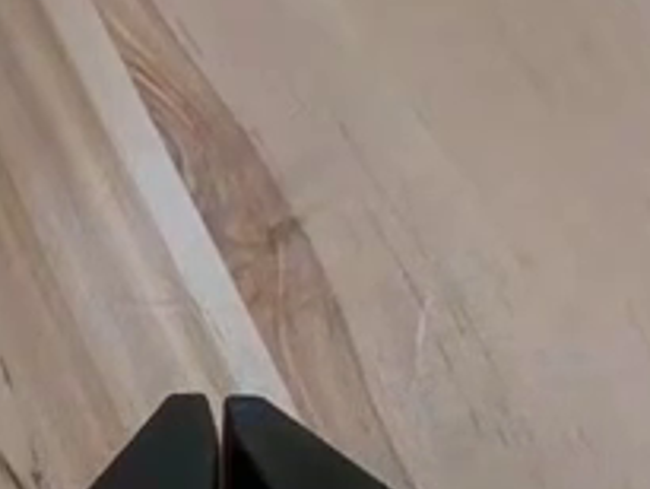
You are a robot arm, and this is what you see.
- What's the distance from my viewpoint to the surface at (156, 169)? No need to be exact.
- 19 centimeters.
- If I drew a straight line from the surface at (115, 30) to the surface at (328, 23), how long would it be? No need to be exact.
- 4 centimeters.
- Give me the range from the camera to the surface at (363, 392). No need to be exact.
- 17 centimeters.
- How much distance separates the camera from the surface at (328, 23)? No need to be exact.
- 19 centimeters.
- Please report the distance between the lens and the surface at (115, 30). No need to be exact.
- 20 centimeters.
